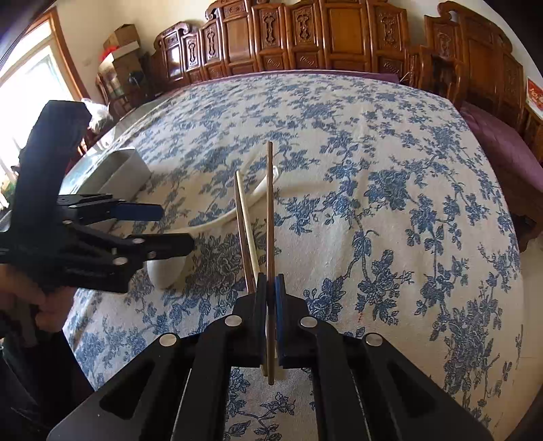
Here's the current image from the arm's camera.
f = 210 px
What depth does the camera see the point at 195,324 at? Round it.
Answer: About 15 cm from the camera.
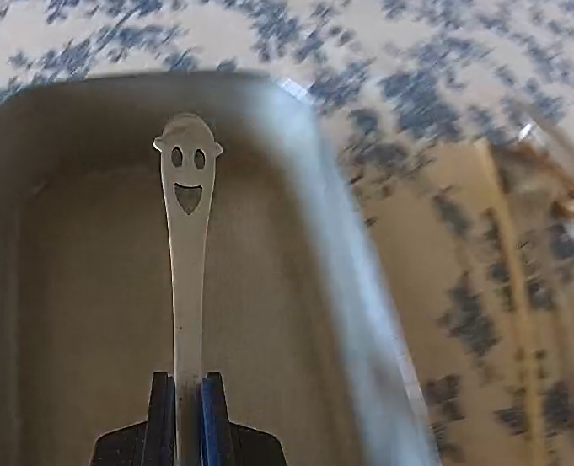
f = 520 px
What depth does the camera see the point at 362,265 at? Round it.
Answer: About 16 cm from the camera.
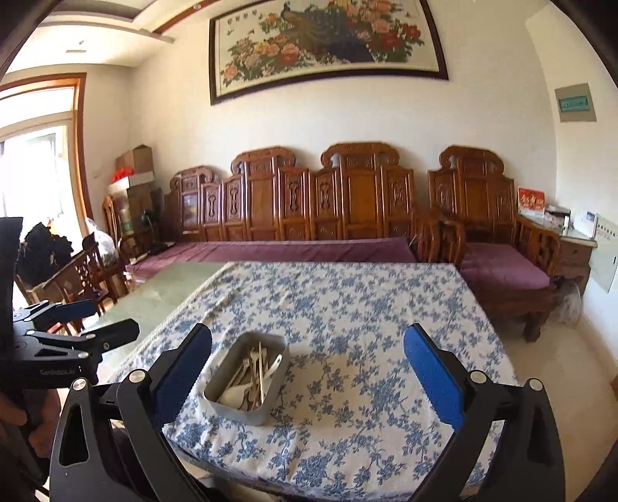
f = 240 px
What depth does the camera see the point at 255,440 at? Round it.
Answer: About 32 cm from the camera.
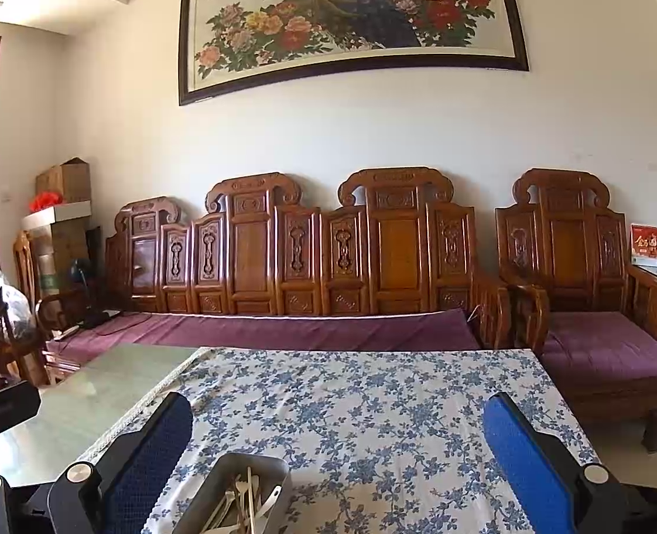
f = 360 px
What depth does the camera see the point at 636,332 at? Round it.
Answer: About 103 cm from the camera.
